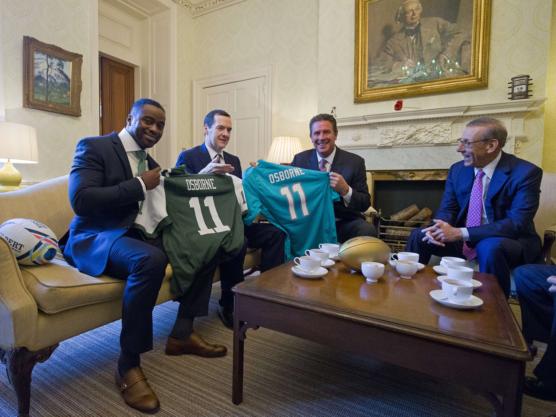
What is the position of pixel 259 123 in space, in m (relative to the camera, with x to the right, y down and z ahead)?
(-0.26, -1.21, 4.68)

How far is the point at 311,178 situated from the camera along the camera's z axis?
233 centimetres

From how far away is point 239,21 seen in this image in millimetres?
4754

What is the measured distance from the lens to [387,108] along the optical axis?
3.65m

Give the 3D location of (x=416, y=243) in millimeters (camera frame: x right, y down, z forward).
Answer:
(880, 225, 2100)

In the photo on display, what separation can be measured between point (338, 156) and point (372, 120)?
137 centimetres

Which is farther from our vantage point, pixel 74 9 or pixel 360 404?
pixel 74 9

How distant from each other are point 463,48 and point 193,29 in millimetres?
3844

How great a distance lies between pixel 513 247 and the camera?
5.82ft

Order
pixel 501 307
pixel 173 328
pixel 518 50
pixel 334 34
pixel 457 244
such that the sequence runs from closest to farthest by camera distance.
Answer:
1. pixel 501 307
2. pixel 173 328
3. pixel 457 244
4. pixel 518 50
5. pixel 334 34

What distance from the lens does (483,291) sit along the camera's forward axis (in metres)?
1.23

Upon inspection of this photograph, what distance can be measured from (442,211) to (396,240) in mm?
1062

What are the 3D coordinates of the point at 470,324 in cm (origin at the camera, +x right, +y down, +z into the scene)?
(54, 32, 93)

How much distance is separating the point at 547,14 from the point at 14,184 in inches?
190

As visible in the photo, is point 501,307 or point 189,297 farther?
point 189,297

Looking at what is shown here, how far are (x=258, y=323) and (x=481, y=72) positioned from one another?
3351 millimetres

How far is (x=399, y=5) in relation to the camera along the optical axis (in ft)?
11.7

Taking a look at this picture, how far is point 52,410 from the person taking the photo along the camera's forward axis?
1216mm

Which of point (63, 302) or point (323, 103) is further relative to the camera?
point (323, 103)

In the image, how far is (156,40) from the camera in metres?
4.84

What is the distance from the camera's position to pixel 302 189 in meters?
2.30

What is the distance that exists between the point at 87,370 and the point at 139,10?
4891 mm

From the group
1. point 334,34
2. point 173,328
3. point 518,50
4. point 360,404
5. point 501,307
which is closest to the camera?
point 501,307
